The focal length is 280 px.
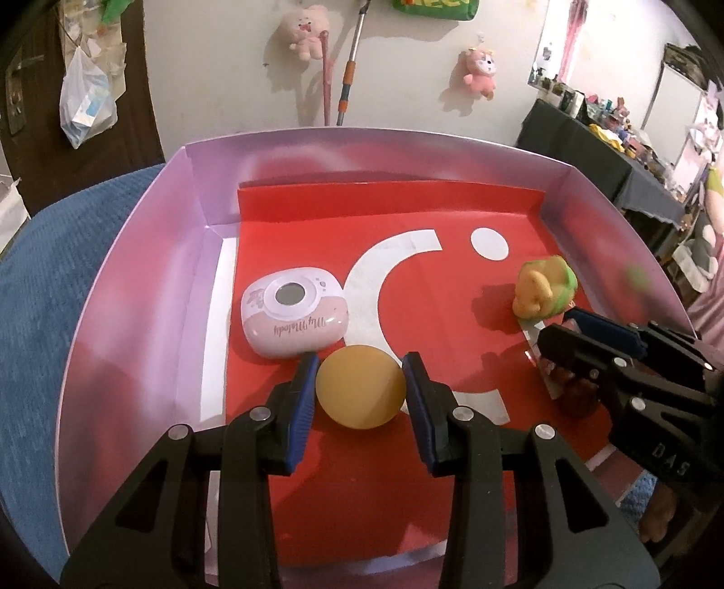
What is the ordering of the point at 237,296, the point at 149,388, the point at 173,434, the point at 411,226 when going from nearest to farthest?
the point at 173,434 < the point at 149,388 < the point at 237,296 < the point at 411,226

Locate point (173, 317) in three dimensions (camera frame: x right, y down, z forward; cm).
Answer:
(-10.3, 1.6, 13.0)

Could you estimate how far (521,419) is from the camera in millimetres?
116

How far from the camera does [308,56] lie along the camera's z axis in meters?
0.736

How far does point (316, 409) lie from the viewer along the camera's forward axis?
11.5 cm

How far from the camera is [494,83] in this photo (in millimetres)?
878

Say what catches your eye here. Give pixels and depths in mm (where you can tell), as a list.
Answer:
- smooth matte orange-yellow ball [359, 385]: 104 mm
- small round window [290, 294]
- shallow pink-walled cardboard box [135, 289]: 94 mm

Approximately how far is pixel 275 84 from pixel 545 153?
4.239 ft

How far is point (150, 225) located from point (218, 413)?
0.313ft

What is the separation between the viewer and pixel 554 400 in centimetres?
12.3

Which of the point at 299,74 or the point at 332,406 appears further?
the point at 299,74

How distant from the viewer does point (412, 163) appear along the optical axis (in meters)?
0.174

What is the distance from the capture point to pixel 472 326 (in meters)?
0.151

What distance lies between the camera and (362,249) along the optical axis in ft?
0.581

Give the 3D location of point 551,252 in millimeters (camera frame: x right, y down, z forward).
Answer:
(163, -31, 195)

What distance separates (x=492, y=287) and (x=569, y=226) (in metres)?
0.122

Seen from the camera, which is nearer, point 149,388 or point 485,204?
point 149,388
